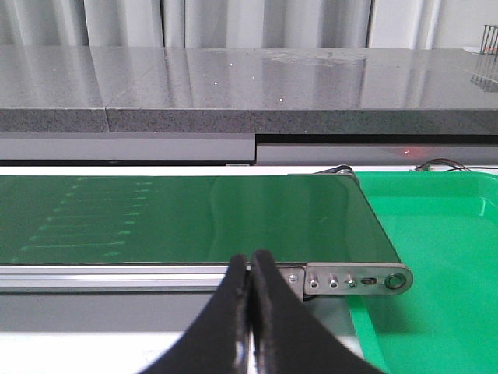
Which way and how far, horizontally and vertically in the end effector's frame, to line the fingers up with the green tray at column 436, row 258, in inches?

7.6 inches to the right, 5.9 inches down

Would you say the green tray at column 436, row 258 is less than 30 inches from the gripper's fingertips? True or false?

True

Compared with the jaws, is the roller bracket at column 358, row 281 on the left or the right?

Right

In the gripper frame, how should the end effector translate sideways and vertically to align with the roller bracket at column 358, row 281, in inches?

3.2 inches to the right, 4.1 inches down

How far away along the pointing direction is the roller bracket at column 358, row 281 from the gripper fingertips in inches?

5.9 inches

